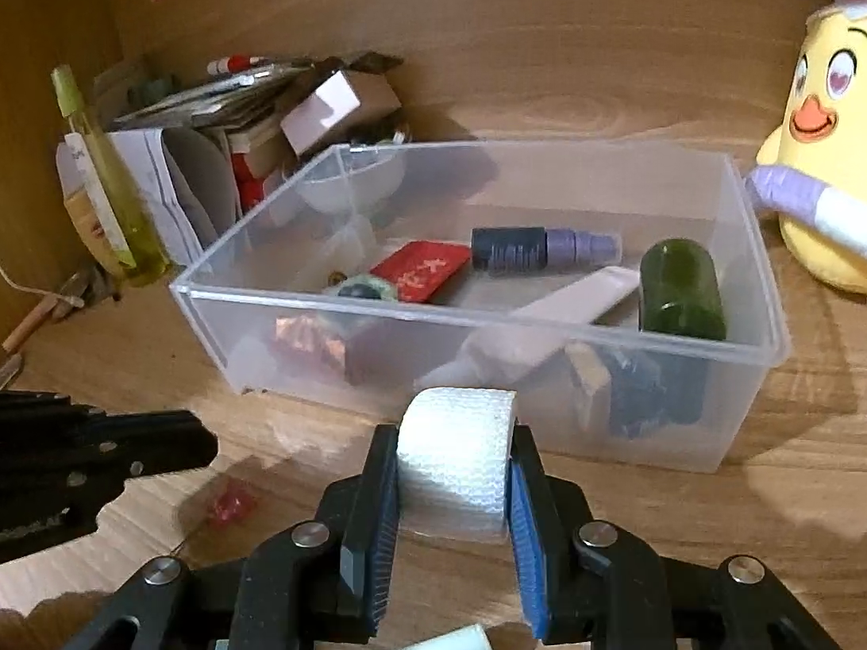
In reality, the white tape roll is 2.4 centimeters wide.
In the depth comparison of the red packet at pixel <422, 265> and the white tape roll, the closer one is the white tape roll.
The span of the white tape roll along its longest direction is 3.6 centimeters.
